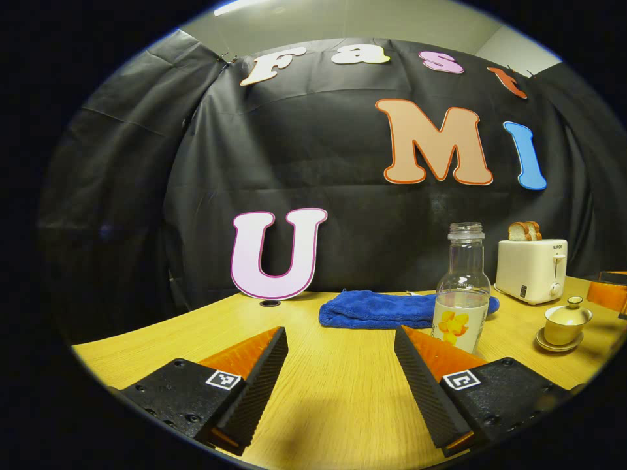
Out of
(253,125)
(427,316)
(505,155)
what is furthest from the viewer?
(253,125)

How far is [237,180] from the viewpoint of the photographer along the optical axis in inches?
29.74

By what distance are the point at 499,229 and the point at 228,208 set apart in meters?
0.969

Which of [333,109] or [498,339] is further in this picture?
[333,109]

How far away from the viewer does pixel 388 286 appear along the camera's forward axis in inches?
23.64

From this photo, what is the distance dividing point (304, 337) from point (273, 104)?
89.9cm

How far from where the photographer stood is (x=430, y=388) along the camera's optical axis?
5.6 cm

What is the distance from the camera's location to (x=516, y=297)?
307 mm

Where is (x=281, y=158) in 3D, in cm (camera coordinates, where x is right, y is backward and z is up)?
(-12.1, -70.1, 31.0)

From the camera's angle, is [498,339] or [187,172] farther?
[187,172]

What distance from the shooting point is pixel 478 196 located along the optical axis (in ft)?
1.632

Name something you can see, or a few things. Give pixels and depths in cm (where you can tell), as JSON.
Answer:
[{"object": "bottle", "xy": [462, 294], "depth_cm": 17.2}, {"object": "lidded teacup", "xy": [567, 320]}]

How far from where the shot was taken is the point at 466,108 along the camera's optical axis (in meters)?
0.487

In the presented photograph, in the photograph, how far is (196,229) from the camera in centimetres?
76.6

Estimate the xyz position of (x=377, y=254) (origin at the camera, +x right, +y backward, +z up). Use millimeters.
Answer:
(191, -608, -69)

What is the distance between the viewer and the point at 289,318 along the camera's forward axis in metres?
0.414

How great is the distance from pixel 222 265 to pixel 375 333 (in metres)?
0.643

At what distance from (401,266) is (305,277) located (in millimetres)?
293
